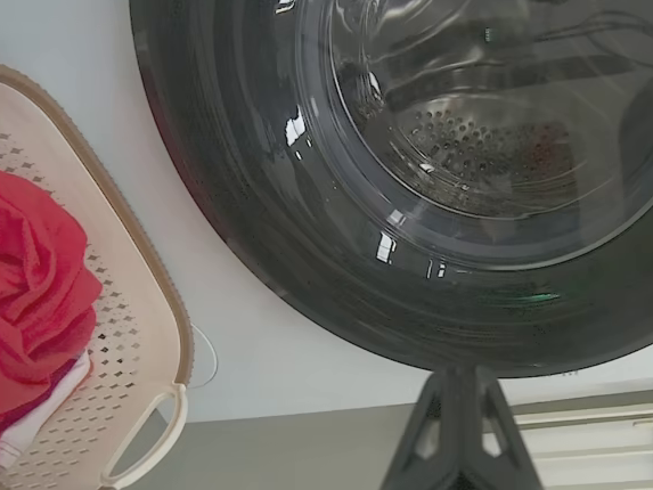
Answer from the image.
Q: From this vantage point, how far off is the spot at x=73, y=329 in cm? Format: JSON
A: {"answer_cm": 50.3}
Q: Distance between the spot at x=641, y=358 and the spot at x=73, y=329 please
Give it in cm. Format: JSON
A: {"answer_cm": 49.9}
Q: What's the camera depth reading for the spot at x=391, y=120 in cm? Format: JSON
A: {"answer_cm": 48.7}
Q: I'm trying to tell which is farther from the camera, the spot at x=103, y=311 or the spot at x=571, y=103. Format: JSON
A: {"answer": "spot at x=103, y=311"}
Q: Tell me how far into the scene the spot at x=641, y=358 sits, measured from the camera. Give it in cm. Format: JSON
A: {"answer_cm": 47.6}
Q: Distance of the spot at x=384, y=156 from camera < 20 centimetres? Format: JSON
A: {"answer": false}
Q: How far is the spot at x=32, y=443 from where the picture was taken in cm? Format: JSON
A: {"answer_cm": 52.5}
